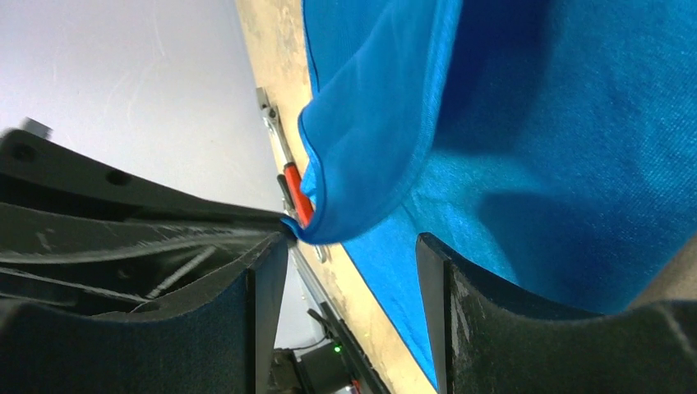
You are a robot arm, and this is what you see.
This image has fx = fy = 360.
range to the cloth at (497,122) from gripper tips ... 3in
